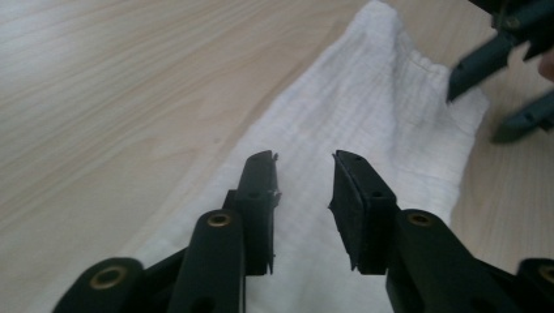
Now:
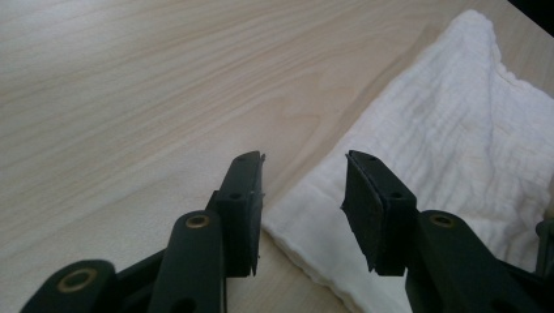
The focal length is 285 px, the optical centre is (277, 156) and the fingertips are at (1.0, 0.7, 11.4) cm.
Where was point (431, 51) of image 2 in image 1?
[325, 54]
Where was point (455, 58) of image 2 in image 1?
[355, 55]
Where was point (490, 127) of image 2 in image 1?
[394, 125]
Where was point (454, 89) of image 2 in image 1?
[353, 91]
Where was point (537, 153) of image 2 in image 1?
[450, 143]
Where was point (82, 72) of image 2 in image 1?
out of view
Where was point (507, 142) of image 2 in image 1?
[419, 138]
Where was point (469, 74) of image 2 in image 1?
[372, 71]
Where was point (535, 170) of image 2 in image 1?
[446, 163]
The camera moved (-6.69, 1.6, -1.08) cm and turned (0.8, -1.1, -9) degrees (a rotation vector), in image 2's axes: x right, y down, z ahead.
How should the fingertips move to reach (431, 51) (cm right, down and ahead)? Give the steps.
Match in image 1: (325, 54)
Lens distortion: small
Corrected for the turn = (325, 54) rotated by (-0.8, 1.1, 9) degrees = (345, 67)
Parallax in x = 345 - 431 = -86 px
Pixels from centre = 345 - 277 = 68 px
Depth = (focal length * move right - pixels from centre * move ahead) / parallax = (285 * (-6.69) - 68 * (-1.08)) / (-86) = (-1906.65 - (-73.44)) / (-86) = -1833.21 / (-86) = 21.3 cm
Right of the camera ~ 11.6 cm
Down from the camera ~ -8.0 cm
From the fingertips = (right, down, depth) - fingertips = (11.6, -8.0, 21.3) - (1.0, 0.7, 11.4) = (10.6, -8.7, 9.9) cm
Between the fingers? no
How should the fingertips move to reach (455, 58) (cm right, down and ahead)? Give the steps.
Match in image 1: (355, 55)
Lens distortion: small
Corrected for the turn = (355, 55) rotated by (-0.8, 1.1, 9) degrees = (375, 73)
Parallax in x = 375 - 455 = -80 px
Pixels from centre = 375 - 277 = 98 px
Depth = (focal length * move right - pixels from centre * move ahead) / parallax = (285 * (-6.69) - 98 * (-1.08)) / (-80) = (-1906.65 - (-105.84)) / (-80) = -1800.81 / (-80) = 22.5 cm
Right of the camera ~ 14.2 cm
Down from the camera ~ -7.9 cm
From the fingertips = (right, down, depth) - fingertips = (14.2, -7.9, 22.5) - (1.0, 0.7, 11.4) = (13.2, -8.6, 11.1) cm
Between the fingers? no
